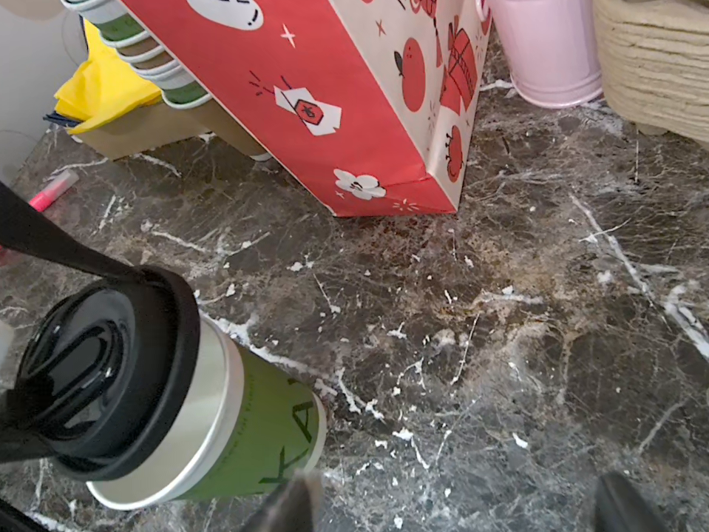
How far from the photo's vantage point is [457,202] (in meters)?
0.356

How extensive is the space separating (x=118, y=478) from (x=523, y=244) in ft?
0.808

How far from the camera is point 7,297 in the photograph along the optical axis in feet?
1.991

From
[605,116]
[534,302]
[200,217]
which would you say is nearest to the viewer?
[534,302]

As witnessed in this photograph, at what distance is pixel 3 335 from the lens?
0.477 feet

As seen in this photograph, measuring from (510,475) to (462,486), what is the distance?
0.094 ft

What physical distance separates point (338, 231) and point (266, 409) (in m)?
0.162

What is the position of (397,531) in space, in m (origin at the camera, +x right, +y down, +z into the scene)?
(0.028, 0.141, 0.298)

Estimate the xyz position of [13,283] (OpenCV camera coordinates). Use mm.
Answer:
(-351, 13, 613)

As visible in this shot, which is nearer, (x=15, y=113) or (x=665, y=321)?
(x=665, y=321)

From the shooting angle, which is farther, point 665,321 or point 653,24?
point 665,321

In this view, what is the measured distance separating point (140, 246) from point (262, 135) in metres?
0.254

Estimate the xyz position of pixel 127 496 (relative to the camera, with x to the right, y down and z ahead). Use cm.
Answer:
(-9.8, 9.5, 25.8)

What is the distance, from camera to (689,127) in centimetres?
24.3

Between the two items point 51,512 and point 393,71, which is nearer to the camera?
point 393,71

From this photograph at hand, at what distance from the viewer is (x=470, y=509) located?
281 mm

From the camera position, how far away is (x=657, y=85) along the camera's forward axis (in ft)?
0.769

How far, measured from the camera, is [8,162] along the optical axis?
0.777 meters

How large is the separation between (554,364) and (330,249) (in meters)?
0.196

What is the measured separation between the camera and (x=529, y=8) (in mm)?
283

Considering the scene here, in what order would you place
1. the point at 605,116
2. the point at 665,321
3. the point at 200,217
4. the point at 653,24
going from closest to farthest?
1. the point at 653,24
2. the point at 665,321
3. the point at 605,116
4. the point at 200,217

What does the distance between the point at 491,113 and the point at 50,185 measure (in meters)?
0.521

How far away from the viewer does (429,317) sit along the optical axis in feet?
1.113
